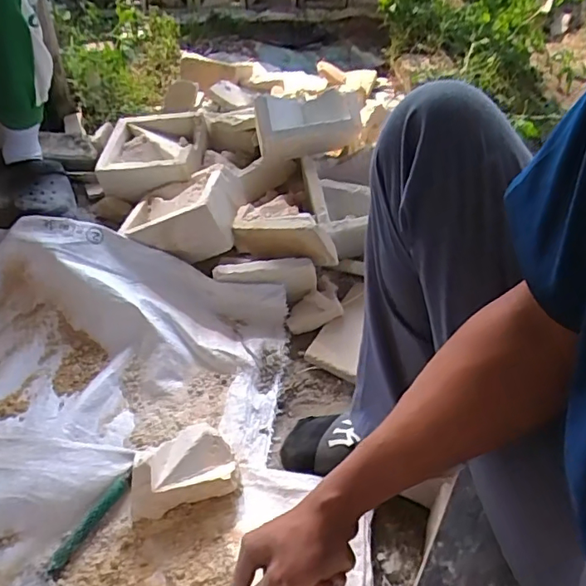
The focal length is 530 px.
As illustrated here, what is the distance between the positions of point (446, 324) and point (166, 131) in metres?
0.91

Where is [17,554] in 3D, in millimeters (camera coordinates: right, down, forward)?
(-339, 321, 647)

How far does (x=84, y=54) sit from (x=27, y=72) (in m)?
0.59

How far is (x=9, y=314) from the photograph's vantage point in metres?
0.91

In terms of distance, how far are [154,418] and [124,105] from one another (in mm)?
894

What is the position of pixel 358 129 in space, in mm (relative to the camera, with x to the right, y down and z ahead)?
(142, -351, 1133)

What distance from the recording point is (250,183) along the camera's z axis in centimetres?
111.8

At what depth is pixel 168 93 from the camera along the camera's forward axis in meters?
1.51

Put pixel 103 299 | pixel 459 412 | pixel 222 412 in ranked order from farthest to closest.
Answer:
pixel 103 299 > pixel 222 412 > pixel 459 412

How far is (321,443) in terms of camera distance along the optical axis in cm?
71.3

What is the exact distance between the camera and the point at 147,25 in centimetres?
183.1

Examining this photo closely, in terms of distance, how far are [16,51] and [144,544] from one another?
0.75m

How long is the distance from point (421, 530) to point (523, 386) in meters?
0.35

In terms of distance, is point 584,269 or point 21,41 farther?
point 21,41

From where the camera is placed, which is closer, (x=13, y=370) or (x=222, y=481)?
(x=222, y=481)

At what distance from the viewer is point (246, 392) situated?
0.81 m

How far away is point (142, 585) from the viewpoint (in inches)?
24.53

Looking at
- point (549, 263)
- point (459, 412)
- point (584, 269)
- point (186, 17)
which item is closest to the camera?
point (584, 269)

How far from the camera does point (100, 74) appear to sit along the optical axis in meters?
1.39

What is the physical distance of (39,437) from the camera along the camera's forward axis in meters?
0.73

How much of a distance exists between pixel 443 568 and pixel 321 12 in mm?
2459

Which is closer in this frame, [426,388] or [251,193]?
[426,388]

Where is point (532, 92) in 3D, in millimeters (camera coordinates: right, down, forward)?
(838, -702, 1841)
